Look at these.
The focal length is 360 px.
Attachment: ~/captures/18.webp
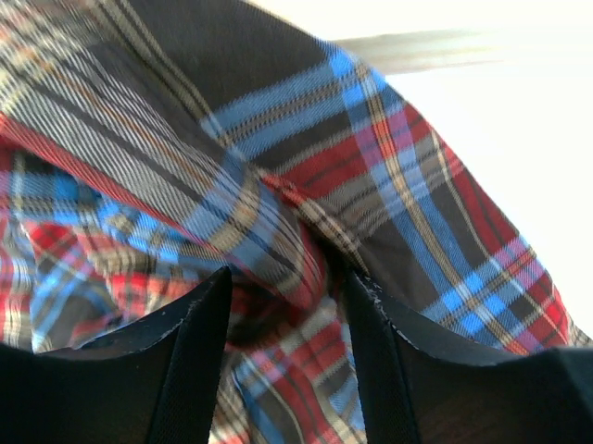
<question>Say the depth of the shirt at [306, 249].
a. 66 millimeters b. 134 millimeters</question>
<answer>b. 134 millimeters</answer>
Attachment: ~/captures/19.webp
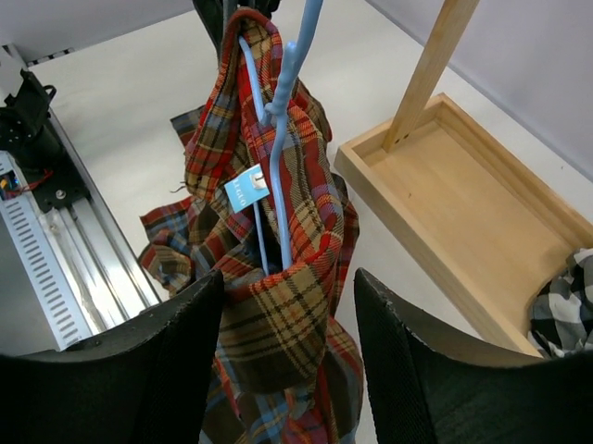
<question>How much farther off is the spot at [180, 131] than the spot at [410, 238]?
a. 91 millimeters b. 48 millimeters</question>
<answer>a. 91 millimeters</answer>
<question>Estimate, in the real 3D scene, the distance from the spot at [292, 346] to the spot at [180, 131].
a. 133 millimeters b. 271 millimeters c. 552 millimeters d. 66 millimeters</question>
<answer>c. 552 millimeters</answer>
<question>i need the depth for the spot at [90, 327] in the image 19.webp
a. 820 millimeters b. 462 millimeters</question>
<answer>b. 462 millimeters</answer>
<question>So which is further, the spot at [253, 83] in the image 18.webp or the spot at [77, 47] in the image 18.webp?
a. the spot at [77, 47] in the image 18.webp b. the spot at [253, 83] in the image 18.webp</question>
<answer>b. the spot at [253, 83] in the image 18.webp</answer>
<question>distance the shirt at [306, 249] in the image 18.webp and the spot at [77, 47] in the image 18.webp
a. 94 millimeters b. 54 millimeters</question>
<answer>a. 94 millimeters</answer>
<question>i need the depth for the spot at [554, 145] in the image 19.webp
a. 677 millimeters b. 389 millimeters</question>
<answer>a. 677 millimeters</answer>
